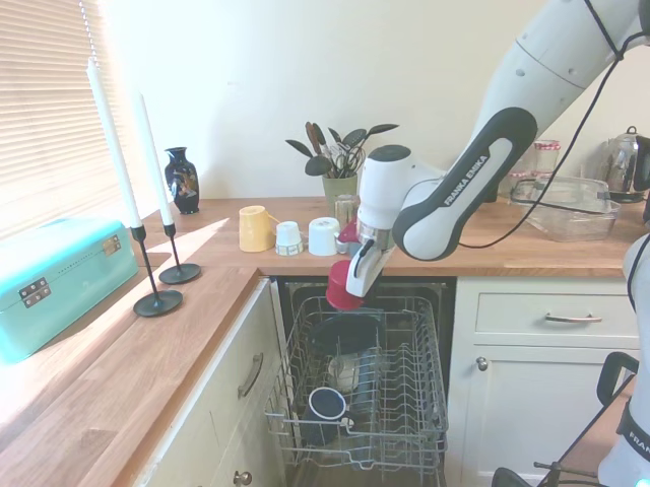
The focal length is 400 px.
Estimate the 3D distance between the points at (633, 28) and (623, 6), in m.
0.03
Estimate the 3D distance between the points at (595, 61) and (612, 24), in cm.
3.8
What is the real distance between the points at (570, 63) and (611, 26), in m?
0.05
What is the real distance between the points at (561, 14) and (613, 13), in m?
0.05
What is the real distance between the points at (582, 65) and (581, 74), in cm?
1.1
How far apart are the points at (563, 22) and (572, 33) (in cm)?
1.6
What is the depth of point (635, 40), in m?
0.44
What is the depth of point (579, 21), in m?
0.44
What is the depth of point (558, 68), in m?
0.47
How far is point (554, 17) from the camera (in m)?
0.45
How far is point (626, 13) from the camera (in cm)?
42.8
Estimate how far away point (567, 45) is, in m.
0.45
